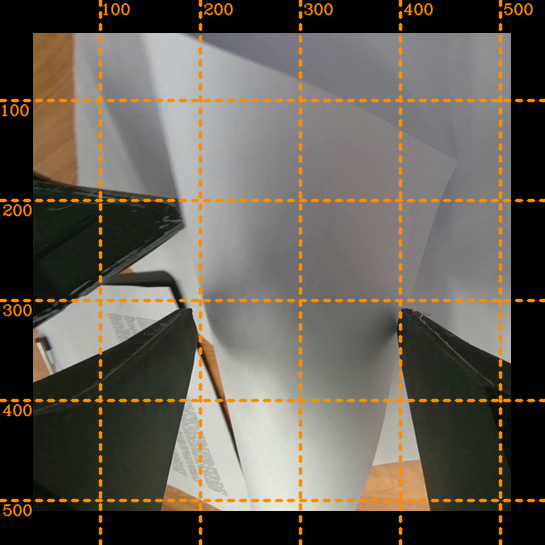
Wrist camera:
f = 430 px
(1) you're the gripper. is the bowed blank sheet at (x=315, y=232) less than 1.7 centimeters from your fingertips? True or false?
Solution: false
